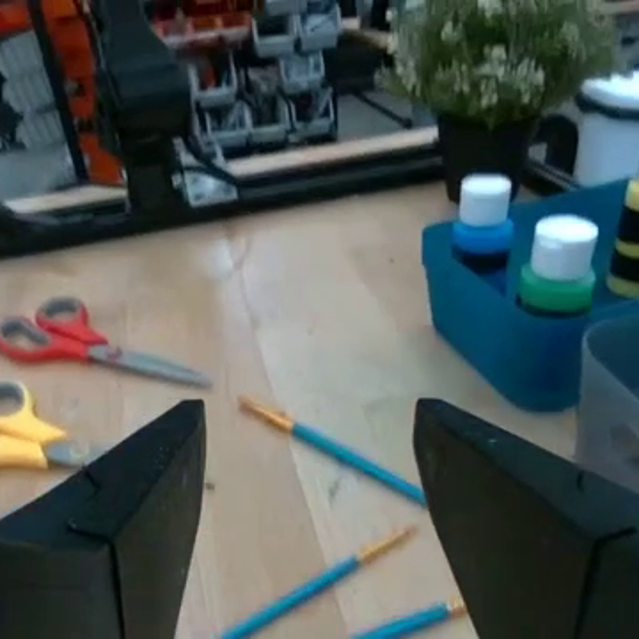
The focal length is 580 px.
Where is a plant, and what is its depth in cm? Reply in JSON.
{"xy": [496, 59], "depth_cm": 42.4}
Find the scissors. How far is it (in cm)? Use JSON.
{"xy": [47, 338], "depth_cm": 42.5}
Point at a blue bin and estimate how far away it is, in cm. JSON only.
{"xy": [517, 345], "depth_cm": 29.3}
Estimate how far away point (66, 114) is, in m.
2.419
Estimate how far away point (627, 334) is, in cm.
24.2
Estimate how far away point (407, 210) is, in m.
0.554
